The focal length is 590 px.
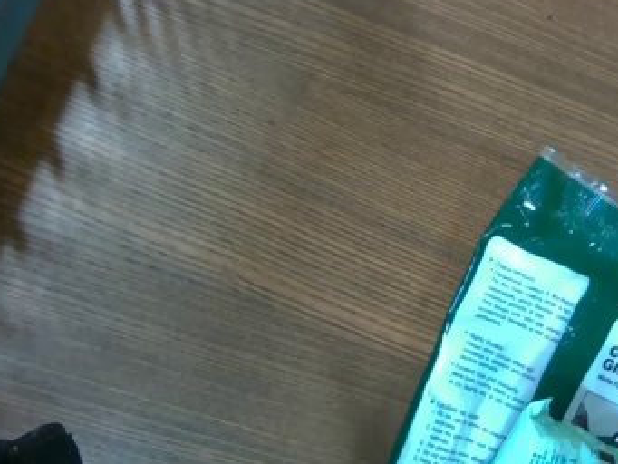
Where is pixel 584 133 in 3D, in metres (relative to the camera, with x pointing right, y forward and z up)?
(0.135, 0.271, 0.049)

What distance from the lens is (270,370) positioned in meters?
0.270

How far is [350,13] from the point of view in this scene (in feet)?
0.897

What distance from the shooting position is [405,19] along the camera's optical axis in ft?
0.896

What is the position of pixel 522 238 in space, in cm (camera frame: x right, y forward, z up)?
(9.6, 25.4, -0.3)

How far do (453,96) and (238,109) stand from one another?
3.89 inches

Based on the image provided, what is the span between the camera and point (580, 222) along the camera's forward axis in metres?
0.254

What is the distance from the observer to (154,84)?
0.273 m

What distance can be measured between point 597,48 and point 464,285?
0.447 ft

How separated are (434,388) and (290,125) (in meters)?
0.134

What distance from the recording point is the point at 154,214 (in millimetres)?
271

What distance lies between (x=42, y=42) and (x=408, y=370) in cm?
21.3

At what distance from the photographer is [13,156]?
272 millimetres

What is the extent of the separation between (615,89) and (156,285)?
23.5 centimetres

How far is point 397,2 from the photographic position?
0.896 ft

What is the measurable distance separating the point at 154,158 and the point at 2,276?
7.9 centimetres

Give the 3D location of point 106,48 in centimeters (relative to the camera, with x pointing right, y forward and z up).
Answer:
(-8.5, 27.4, 7.9)

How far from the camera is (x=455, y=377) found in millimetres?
251
